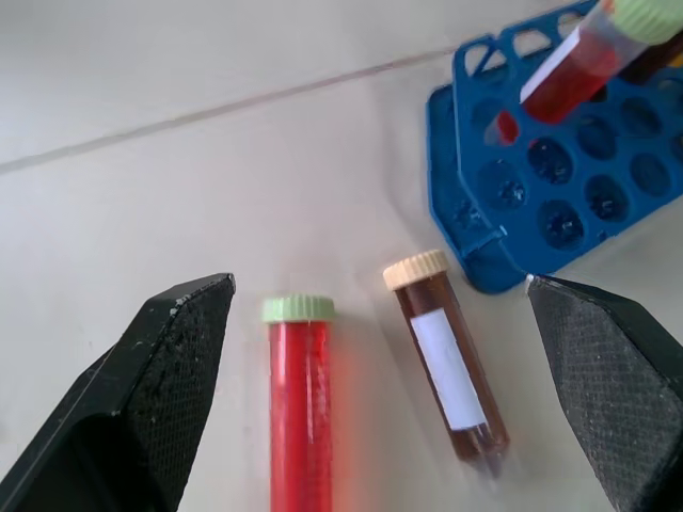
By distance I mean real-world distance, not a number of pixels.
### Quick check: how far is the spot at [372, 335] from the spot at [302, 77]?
0.172 metres

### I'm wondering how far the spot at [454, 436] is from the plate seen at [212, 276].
I don't see any plate in this image.

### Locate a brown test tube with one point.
[445, 369]

